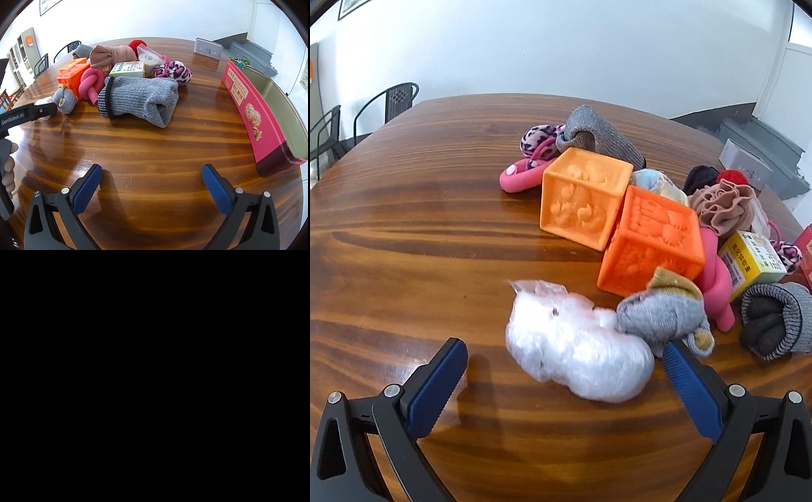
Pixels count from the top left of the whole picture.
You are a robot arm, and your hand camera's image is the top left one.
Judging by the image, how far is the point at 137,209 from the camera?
3.64 inches

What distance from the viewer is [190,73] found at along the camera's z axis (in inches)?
6.97

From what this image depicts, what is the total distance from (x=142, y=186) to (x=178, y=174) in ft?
0.125

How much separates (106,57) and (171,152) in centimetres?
17.7

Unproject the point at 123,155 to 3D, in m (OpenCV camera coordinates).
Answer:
(-0.030, 0.027, 0.125)

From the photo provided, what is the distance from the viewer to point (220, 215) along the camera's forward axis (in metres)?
0.082

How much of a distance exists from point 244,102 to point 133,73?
182 millimetres

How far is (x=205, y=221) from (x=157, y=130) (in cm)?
11.9

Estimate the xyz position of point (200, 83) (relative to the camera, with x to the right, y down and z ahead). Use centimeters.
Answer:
(10.1, -9.9, 21.3)

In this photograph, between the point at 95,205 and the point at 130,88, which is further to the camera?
the point at 130,88

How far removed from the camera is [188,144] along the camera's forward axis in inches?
5.22

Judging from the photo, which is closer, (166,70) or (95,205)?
(95,205)

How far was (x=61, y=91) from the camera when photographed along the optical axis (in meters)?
0.144

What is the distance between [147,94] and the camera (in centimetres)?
11.5

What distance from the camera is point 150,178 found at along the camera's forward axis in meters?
0.111

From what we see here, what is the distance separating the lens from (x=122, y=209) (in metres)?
0.091

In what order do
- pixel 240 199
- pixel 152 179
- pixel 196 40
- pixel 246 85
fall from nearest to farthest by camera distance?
pixel 240 199 < pixel 152 179 < pixel 246 85 < pixel 196 40
